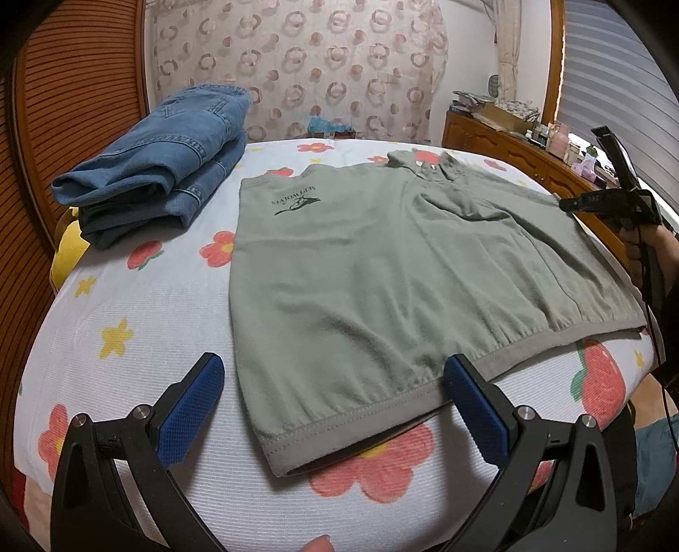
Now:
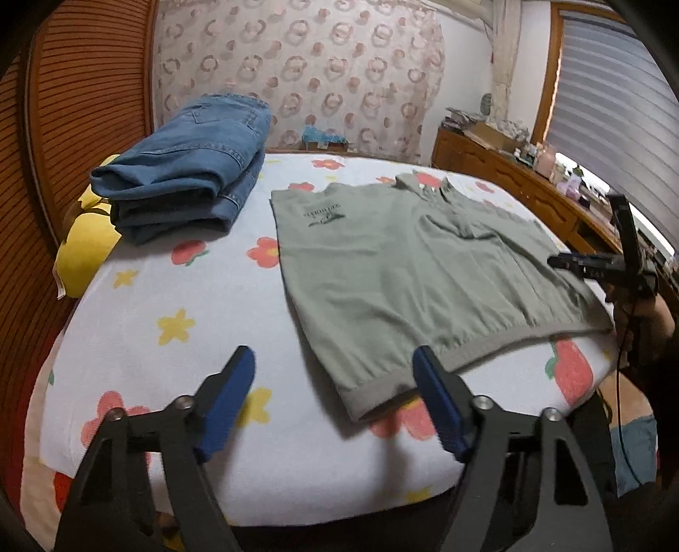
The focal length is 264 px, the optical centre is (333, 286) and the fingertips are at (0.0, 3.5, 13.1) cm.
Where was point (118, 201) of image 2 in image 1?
[81, 208]
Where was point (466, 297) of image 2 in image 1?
[467, 294]
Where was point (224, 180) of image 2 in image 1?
[176, 173]
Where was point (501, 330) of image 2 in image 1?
[515, 340]
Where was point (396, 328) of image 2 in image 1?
[358, 344]
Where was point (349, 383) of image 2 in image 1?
[271, 427]
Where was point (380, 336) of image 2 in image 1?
[333, 356]
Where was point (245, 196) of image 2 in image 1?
[212, 188]
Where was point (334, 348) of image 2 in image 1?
[263, 374]
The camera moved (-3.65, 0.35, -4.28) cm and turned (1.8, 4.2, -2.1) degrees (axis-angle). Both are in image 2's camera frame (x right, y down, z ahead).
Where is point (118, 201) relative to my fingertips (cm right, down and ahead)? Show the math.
Match in image 1: (81, 208)
Lens distortion: too large to triangulate
Depth by eye ≈ 16.9 cm
Right of the camera ≈ -19.4 cm
Down from the camera ≈ -7.6 cm
Offset = (right, down, depth) − fingertips = (-19.4, -7.6, 16.9) − (0.0, 3.5, 13.1) = (-19.4, -11.1, 3.8) cm
Between the fingers? no
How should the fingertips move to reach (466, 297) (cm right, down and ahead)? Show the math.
Match in image 1: (467, 294)
Lens distortion: too large to triangulate
Depth by eye ≈ 19.2 cm
Right of the camera ≈ 10.7 cm
Down from the camera ≈ 0.9 cm
Offset = (right, down, depth) − fingertips = (10.7, 0.9, 19.2) − (0.0, 3.5, 13.1) = (10.7, -2.6, 6.1) cm
Between the fingers? no
